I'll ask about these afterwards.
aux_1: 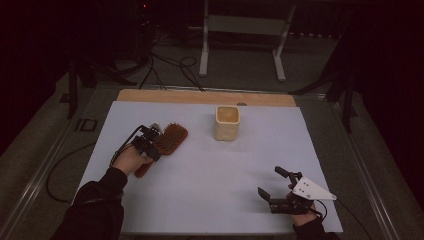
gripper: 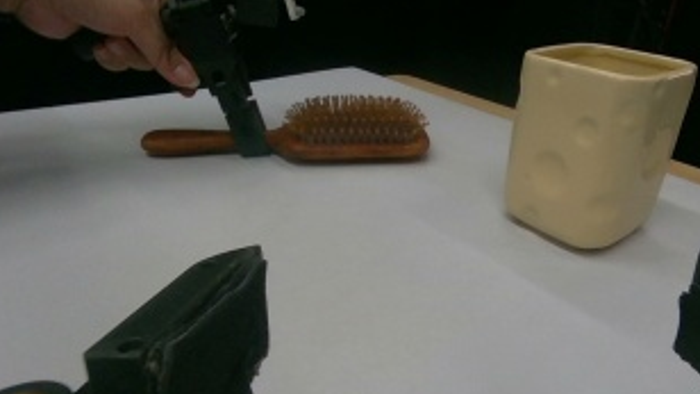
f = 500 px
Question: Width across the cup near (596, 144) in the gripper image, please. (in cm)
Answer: I'd say 9.9 cm.

